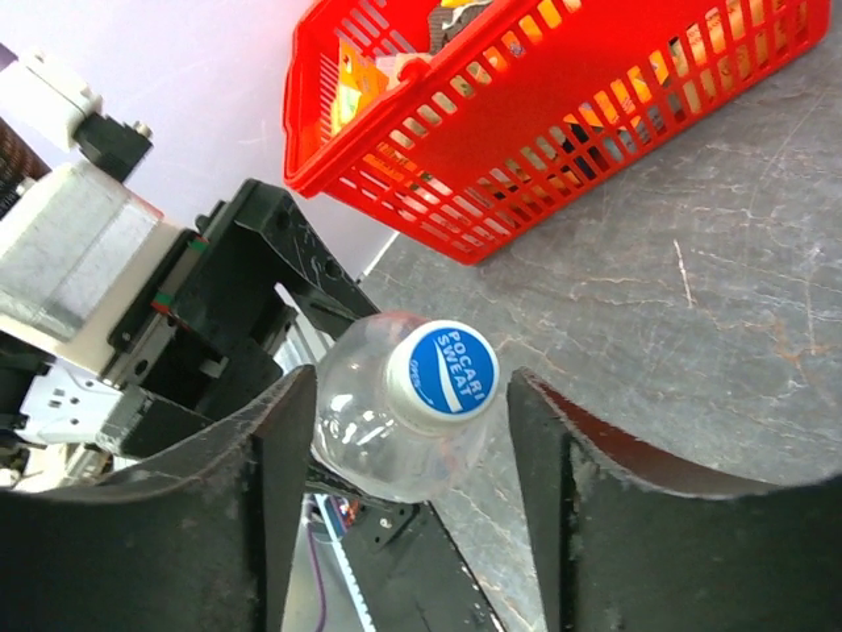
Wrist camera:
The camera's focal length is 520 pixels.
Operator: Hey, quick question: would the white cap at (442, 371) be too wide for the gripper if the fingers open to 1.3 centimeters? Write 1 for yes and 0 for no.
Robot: 1
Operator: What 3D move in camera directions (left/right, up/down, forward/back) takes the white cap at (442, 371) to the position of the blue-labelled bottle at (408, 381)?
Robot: 0.9 centimeters to the left, 0.2 centimeters down, 0.3 centimeters back
